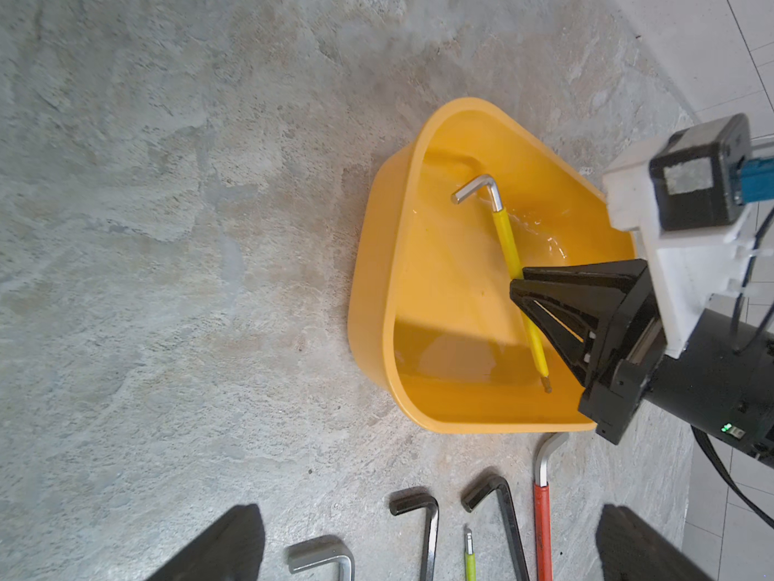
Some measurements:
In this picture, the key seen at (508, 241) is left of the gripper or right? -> Right
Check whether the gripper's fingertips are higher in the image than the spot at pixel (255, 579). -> Yes
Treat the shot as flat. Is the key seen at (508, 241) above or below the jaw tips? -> Above
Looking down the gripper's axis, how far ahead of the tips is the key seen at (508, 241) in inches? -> 7.8 inches
